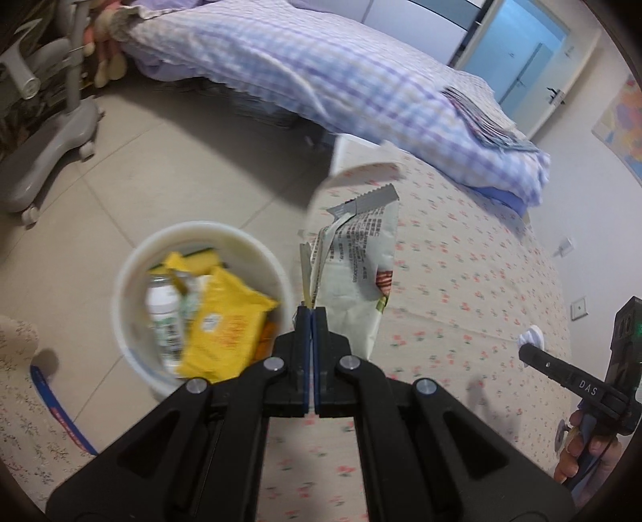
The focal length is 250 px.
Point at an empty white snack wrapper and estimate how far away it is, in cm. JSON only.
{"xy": [355, 265], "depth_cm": 13.2}
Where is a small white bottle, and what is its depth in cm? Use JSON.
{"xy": [163, 309], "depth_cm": 20.7}
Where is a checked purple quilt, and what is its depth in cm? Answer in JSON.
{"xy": [321, 76], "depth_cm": 44.9}
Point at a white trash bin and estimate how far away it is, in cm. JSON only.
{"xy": [133, 257], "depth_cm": 20.2}
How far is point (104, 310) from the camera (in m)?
0.41
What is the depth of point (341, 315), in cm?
12.9
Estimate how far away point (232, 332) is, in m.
0.21
